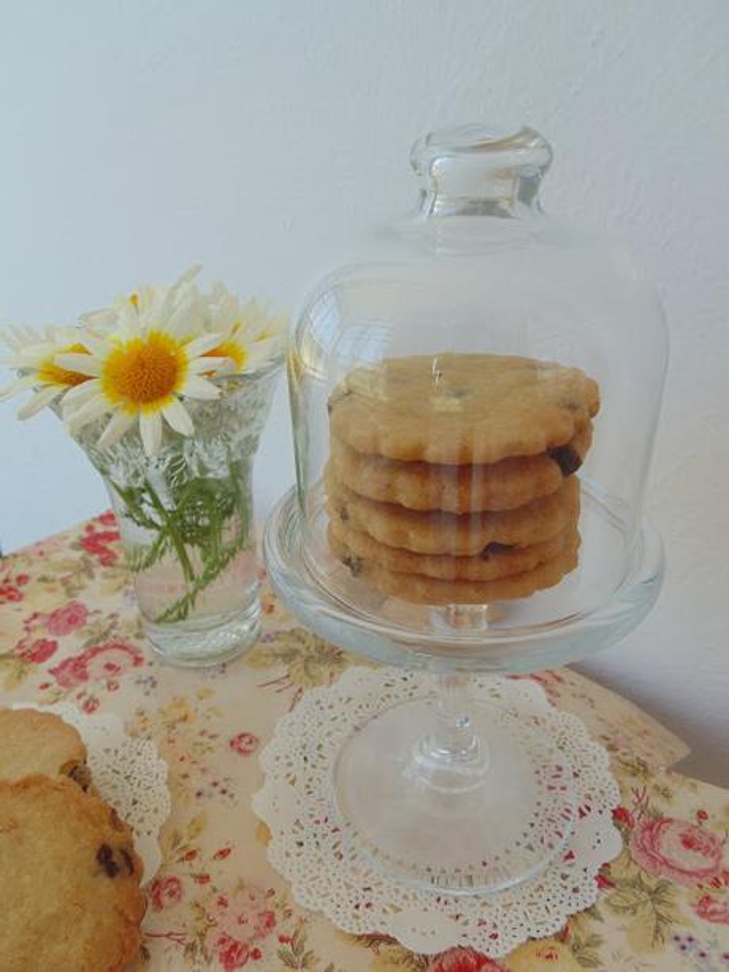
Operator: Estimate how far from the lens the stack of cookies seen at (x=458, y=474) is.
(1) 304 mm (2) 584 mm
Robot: 1
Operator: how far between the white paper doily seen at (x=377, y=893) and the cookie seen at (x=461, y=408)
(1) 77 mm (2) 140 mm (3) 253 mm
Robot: 2
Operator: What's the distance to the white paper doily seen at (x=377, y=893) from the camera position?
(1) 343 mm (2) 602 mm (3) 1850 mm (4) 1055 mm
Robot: 1
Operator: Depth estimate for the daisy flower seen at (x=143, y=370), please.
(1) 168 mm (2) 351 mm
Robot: 2
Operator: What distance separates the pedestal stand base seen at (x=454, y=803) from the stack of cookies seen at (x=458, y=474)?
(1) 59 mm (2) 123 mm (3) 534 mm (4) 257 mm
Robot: 2
